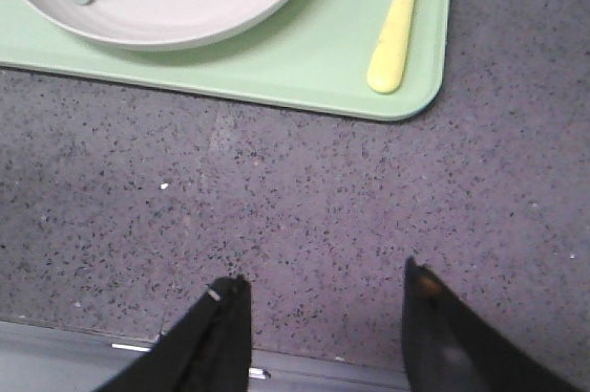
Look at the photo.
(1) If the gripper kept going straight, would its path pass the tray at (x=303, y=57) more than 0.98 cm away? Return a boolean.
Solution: true
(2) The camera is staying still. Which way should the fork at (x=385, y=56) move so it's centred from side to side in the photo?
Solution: left
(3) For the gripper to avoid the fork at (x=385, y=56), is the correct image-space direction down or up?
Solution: down
